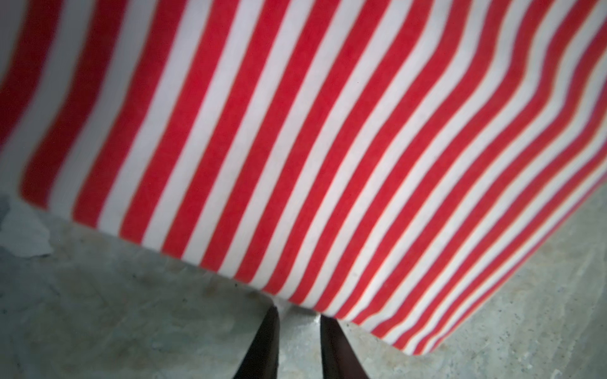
How far apart are the fingertips and the striped cloth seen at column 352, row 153? Use mm. Number only. -> 71
